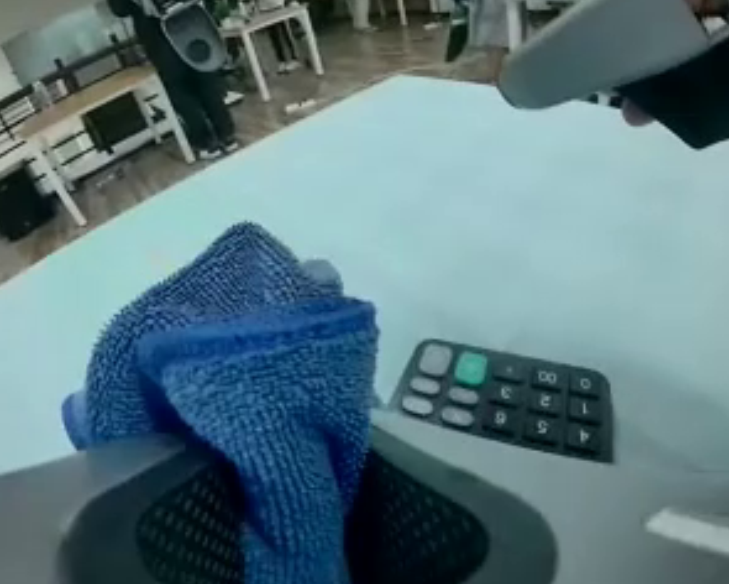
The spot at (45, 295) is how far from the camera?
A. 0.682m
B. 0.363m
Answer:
B
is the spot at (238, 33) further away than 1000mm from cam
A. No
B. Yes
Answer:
B
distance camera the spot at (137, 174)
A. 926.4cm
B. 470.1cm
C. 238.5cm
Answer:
C
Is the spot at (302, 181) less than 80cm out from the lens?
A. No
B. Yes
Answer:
B
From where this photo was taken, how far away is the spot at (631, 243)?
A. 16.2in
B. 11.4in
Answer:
B
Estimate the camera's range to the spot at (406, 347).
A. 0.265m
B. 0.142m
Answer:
A
